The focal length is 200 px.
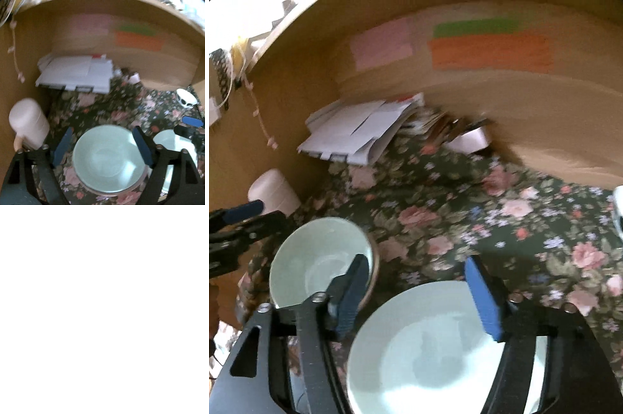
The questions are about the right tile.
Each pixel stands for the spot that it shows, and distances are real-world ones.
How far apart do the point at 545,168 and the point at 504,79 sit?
7.14 inches

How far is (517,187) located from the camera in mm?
312

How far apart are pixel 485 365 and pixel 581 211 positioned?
0.924 ft

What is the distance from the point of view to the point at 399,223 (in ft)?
1.01

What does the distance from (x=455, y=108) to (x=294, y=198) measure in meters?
0.34

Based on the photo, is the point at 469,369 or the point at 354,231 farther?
the point at 354,231

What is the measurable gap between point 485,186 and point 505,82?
0.602 feet

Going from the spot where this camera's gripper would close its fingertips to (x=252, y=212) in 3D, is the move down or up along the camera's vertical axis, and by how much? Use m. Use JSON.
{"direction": "up", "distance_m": 0.034}

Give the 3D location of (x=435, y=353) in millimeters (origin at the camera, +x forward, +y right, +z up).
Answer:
(158, 20, -148)

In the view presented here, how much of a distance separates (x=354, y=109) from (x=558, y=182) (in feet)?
1.40

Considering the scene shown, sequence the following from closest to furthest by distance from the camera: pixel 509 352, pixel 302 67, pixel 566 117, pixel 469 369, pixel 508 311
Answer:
pixel 509 352, pixel 508 311, pixel 469 369, pixel 566 117, pixel 302 67

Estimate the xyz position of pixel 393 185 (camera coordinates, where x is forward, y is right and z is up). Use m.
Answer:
(0.339, -0.039, 0.038)

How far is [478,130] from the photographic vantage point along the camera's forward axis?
0.28 meters

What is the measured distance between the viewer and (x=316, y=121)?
1.213 ft

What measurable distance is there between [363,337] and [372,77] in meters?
0.45

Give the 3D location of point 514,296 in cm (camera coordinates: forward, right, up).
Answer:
(7.5, 4.5, -4.1)

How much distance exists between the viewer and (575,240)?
211 mm

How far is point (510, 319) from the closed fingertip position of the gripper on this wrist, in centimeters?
7.6

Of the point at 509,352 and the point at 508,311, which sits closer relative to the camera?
the point at 509,352

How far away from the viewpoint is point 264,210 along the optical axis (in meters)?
0.26

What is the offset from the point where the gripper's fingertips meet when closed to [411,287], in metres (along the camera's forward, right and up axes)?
(0.097, -0.008, -0.059)

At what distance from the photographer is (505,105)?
10.96 inches

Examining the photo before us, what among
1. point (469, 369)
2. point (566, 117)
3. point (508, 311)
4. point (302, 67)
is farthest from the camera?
point (302, 67)

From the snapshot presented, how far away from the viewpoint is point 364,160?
25.3 centimetres

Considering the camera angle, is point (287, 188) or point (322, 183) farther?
point (322, 183)

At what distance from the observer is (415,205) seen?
331 millimetres

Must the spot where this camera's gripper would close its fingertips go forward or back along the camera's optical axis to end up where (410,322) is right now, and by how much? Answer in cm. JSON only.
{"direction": "forward", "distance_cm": 4.6}
